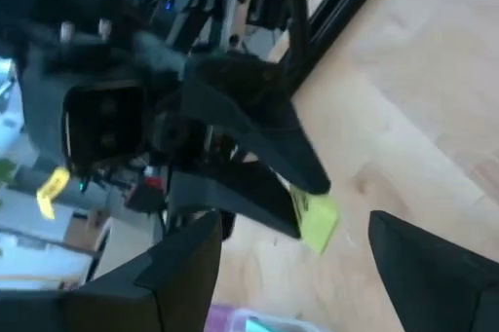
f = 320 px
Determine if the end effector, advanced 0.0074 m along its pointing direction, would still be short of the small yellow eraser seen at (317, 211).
Yes.
